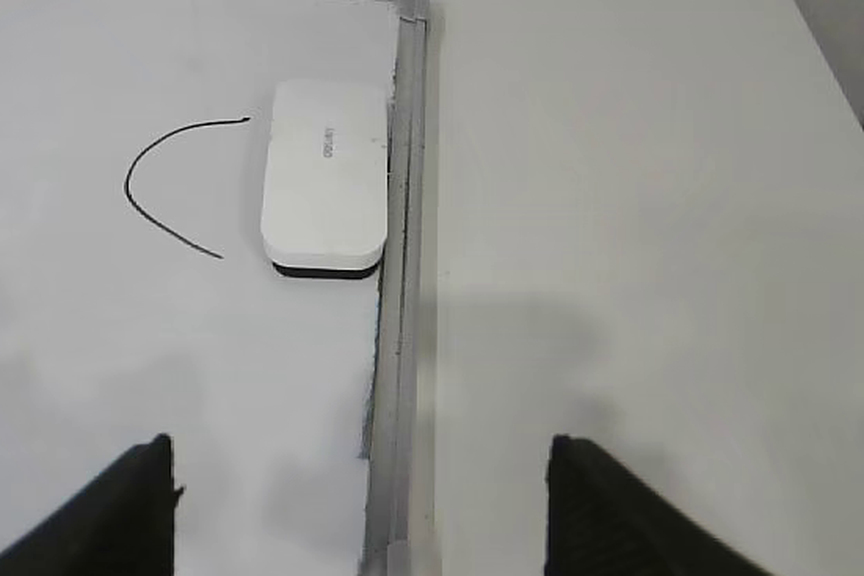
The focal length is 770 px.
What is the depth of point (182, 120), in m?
0.451
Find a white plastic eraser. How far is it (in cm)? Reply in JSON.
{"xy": [325, 176], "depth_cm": 39.3}
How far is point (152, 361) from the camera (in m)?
0.353
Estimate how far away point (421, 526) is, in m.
0.322
